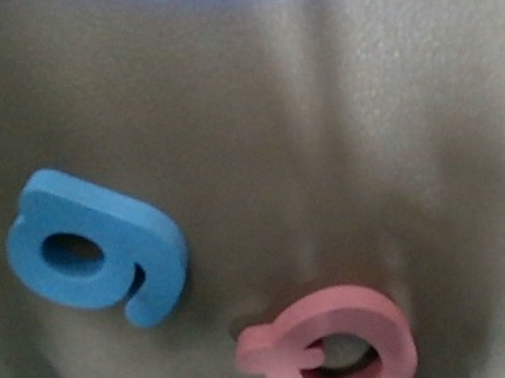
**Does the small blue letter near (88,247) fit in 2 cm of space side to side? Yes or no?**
No.

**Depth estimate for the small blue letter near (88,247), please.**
Around 0.123 m.

